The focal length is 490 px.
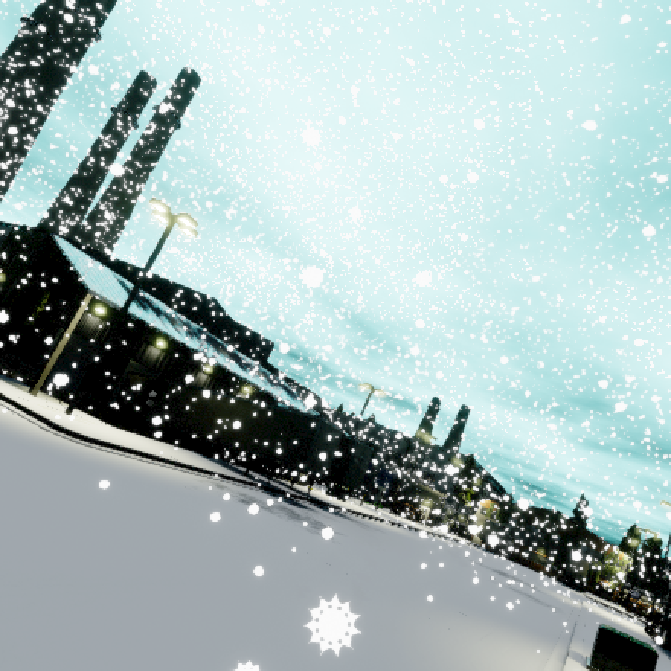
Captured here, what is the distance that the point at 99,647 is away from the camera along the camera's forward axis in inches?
181

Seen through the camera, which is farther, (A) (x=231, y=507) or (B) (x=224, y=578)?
(A) (x=231, y=507)

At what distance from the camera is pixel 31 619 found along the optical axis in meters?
4.66

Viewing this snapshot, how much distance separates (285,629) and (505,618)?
40.3 ft

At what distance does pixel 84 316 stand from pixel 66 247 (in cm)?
458

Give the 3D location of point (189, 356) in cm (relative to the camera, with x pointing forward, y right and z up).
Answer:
(3737, -1076, -178)

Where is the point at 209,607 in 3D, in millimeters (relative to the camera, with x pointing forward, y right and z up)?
(6631, -1731, -3814)

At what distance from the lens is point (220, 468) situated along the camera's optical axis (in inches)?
965

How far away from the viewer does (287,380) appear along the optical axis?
206 feet

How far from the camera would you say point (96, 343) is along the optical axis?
3171 centimetres

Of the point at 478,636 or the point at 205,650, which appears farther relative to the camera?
the point at 478,636

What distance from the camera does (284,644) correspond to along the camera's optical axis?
250 inches

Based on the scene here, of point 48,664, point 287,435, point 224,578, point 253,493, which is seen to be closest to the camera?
point 48,664

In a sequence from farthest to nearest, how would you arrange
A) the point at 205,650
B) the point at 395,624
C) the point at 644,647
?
1. the point at 644,647
2. the point at 395,624
3. the point at 205,650

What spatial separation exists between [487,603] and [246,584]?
13201 mm

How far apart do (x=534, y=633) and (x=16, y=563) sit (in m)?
15.6

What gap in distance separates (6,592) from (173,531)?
5156 millimetres

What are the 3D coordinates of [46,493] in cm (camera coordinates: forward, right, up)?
(915, -528, -296)

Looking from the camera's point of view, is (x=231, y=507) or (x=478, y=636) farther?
(x=231, y=507)

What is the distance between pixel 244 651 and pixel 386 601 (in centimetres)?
658

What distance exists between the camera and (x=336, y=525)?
2300cm

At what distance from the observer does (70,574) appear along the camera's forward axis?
19.8ft

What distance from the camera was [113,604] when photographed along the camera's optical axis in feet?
18.5
